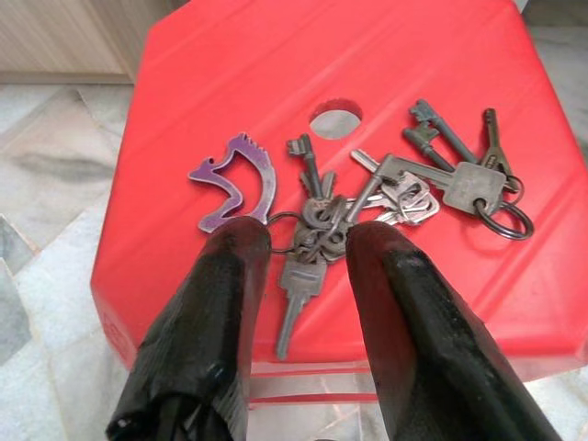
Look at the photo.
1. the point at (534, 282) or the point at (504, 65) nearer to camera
point at (534, 282)
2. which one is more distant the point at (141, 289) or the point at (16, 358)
point at (16, 358)
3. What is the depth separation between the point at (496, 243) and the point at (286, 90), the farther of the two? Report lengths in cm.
5.8
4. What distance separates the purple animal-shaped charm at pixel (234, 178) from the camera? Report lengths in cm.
20.3
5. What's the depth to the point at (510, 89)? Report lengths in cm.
20.1
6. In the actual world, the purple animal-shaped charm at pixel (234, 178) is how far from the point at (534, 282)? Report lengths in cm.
15.0
